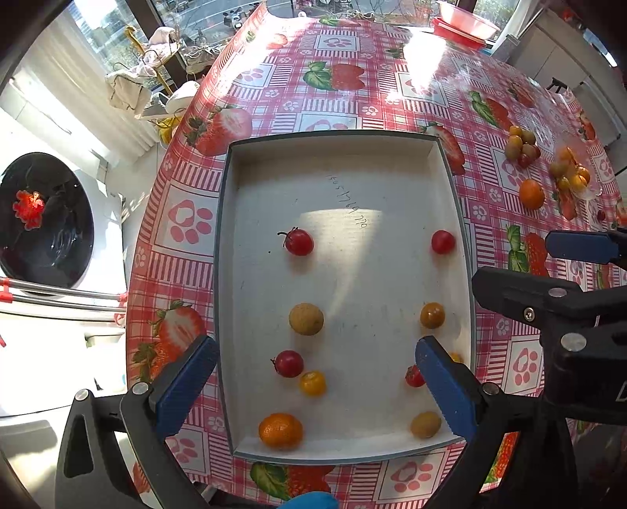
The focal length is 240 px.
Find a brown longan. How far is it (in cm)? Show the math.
Pixel: (306, 318)
Opposite edges: (288, 319), (323, 319)
Apparent span = 323 − 288 = 35 px
Physical span ≈ 2.8 cm
Distance from the camera = focal length × physical span ÷ apparent span = 240 × 2.8 ÷ 35 = 19.2 cm
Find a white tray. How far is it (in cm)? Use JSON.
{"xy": [353, 165], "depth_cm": 22.5}
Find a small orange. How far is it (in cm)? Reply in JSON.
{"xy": [280, 430], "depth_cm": 16.2}
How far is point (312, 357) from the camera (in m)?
0.197
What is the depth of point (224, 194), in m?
0.200
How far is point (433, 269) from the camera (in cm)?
20.5
